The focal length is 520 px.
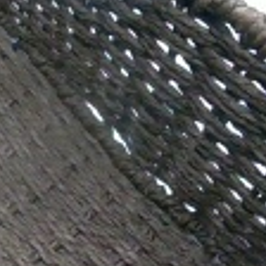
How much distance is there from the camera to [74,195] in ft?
0.805

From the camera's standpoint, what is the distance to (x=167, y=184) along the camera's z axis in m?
0.242

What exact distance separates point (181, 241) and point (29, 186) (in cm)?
7.6

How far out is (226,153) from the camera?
201mm

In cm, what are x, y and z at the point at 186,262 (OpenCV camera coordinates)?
(2.4, 5.9, 23.6)

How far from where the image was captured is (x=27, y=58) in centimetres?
28.7

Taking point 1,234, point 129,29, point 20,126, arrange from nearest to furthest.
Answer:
point 129,29 < point 1,234 < point 20,126

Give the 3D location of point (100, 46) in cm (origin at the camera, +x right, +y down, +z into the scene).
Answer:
(-1.5, -3.8, 22.9)

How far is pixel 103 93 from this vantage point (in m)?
0.246

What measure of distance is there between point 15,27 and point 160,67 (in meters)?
0.115

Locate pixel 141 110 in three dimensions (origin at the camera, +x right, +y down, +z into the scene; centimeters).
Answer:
(0.3, -1.0, 22.9)

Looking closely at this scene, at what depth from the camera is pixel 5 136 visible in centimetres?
25.7

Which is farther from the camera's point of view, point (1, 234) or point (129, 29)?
point (1, 234)

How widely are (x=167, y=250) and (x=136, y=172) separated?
1.59 inches

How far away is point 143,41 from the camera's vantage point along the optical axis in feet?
0.668

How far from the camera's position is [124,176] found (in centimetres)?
25.6

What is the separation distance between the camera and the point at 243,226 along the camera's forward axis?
0.216 meters

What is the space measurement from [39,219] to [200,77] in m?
0.101

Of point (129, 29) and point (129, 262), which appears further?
point (129, 262)

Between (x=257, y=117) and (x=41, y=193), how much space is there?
0.365 ft

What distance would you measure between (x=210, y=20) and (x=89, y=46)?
0.078 meters

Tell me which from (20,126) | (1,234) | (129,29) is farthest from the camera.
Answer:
(20,126)

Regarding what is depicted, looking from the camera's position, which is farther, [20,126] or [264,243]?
[20,126]
